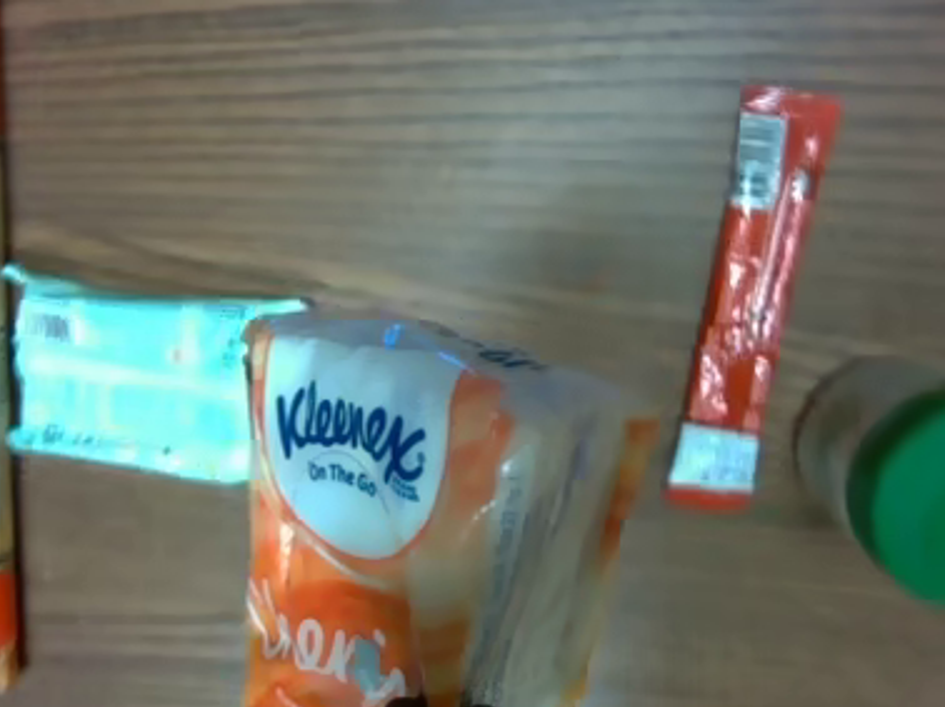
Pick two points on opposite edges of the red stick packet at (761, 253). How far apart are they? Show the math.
True span ≈ 15.4 cm
Endpoints: (713, 507), (793, 93)
Apparent span = √((793 - 713)² + (507 - 93)²) = 422 px
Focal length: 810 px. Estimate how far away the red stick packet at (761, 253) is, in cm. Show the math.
Depth = focal length × true span / apparent span = 810 × 15.4 / 422 = 29.6 cm
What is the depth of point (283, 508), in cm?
10.4
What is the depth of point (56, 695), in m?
0.399
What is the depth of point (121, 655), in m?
0.387
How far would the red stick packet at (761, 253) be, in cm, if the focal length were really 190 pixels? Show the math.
Depth = focal length × true span / apparent span = 190 × 15.4 / 422 = 6.9 cm
